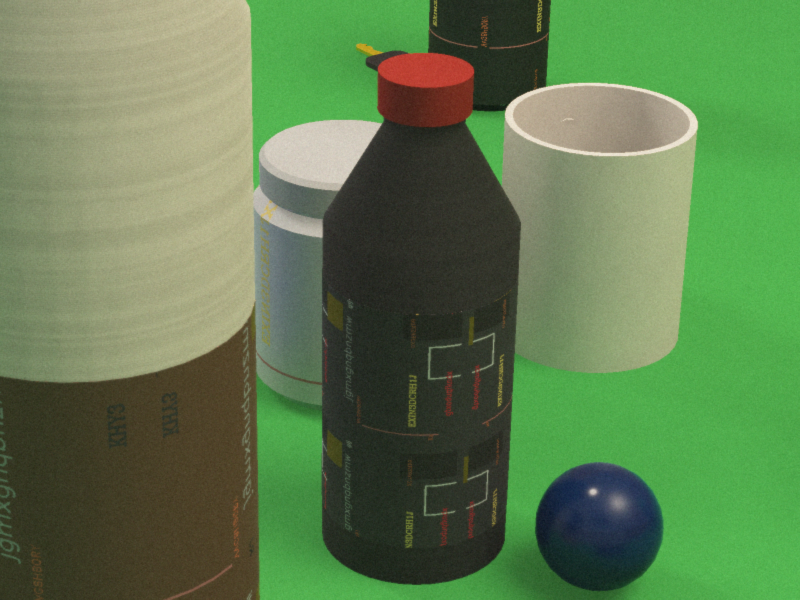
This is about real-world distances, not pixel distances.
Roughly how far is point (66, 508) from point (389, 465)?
0.177 m

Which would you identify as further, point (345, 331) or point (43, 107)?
point (345, 331)

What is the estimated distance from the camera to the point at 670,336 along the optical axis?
32.79 inches

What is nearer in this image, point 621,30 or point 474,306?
point 474,306

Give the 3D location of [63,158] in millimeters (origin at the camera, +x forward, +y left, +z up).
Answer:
(468, 77, 32)

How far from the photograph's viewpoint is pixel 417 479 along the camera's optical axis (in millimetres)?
670

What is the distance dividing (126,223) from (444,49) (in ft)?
1.943

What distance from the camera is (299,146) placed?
0.773 metres

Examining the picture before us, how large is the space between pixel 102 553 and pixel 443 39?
1.897 ft

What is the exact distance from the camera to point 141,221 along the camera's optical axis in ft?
1.577

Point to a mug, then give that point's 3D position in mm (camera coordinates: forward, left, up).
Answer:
[599,223], at (790, -77, 30)

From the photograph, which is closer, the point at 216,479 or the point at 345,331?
the point at 216,479

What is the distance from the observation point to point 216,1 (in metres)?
0.482

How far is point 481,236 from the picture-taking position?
640 mm

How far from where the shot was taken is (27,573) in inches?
20.56

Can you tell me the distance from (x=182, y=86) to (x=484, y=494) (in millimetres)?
252

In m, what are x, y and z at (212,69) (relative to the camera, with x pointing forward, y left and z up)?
(0.479, 0.044, 0.054)

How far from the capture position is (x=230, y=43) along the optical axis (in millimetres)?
483

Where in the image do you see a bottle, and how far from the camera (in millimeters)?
[418, 338], 646 millimeters
